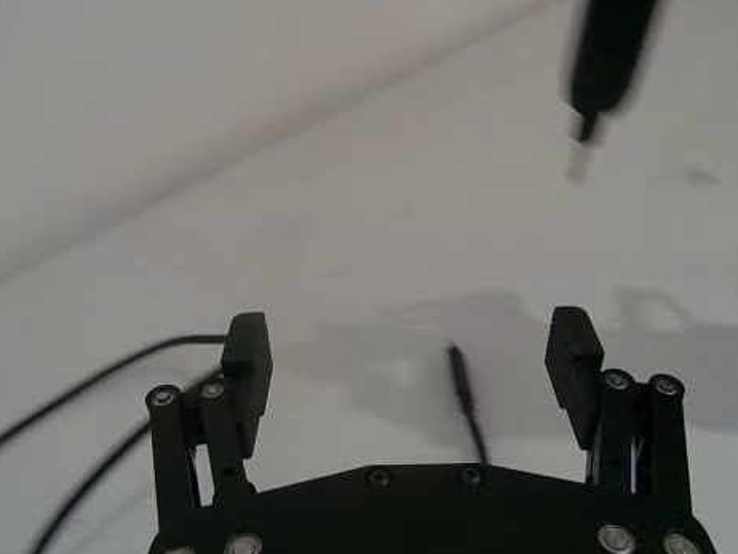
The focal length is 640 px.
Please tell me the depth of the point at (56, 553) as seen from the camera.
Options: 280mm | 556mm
280mm
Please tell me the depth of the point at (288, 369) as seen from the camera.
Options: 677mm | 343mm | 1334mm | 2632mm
343mm
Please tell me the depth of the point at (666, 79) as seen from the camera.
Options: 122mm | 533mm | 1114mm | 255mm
533mm
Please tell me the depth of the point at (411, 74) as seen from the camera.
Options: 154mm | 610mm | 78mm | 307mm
610mm
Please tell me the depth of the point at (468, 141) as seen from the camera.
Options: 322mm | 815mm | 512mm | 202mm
512mm
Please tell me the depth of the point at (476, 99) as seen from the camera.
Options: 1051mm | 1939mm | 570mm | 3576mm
570mm
